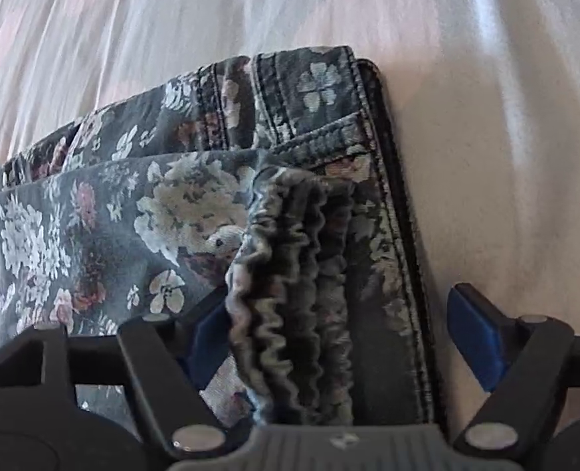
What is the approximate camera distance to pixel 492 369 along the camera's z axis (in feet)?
0.313

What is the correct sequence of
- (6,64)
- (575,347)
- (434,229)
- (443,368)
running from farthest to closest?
1. (6,64)
2. (434,229)
3. (443,368)
4. (575,347)

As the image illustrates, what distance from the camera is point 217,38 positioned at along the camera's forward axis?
0.237m

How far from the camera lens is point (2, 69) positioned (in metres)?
0.388

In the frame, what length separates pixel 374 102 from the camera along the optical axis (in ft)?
0.502

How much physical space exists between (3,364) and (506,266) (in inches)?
5.21

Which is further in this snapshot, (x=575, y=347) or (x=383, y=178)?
(x=383, y=178)

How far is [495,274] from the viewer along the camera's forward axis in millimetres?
140

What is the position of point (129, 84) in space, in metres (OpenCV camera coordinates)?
(-0.093, -0.082, 0.263)

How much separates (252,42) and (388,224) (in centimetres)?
13.2

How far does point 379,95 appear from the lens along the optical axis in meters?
0.162

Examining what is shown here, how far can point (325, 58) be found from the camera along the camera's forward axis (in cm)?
15.3

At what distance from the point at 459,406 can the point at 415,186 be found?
7.2cm

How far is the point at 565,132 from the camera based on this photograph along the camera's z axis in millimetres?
140

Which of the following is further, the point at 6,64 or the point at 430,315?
the point at 6,64

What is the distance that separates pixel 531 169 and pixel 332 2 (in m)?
0.121

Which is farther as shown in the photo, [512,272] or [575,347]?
[512,272]

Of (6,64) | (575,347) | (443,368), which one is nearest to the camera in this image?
(575,347)

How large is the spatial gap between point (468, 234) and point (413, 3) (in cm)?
10.2

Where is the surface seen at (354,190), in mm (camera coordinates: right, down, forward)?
(18, -13, 141)

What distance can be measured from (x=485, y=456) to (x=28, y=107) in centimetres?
36.9

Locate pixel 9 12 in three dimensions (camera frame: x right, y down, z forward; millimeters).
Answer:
(-307, -222, 430)

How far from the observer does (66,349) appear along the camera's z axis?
0.082 metres
